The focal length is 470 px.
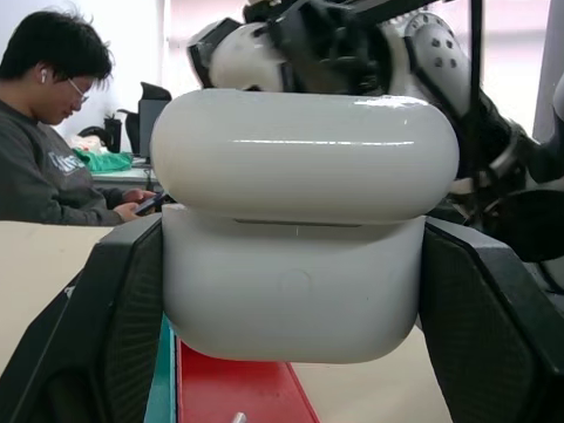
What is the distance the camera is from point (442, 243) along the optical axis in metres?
0.09

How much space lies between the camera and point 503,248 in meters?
0.08

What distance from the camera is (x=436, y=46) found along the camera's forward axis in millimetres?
268

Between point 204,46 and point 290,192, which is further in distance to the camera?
point 204,46

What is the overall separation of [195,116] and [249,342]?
0.142ft

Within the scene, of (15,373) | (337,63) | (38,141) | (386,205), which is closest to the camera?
(15,373)

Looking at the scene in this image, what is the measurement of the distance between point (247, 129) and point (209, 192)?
0.01m

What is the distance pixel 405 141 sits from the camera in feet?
0.26

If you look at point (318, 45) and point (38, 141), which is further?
point (38, 141)

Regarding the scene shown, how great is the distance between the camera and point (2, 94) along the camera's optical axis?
93.6 centimetres

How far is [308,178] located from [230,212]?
0.01 meters

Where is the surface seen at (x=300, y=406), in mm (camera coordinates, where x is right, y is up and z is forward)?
(11, -114, 274)

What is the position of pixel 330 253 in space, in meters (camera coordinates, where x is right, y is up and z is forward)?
(0.009, -0.008, 0.085)

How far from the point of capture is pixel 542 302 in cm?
6.5

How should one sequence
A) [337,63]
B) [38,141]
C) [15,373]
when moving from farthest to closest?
[38,141]
[337,63]
[15,373]

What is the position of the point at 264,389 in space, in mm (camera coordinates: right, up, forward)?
(-11, -112, 292)

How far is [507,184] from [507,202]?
1.3 cm

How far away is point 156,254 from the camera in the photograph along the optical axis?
0.284 ft

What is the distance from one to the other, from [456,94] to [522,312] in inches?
9.38

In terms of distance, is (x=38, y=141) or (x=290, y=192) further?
(x=38, y=141)

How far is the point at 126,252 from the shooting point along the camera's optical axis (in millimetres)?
76

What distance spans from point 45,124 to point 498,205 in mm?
983

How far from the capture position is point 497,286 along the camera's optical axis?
0.07 meters
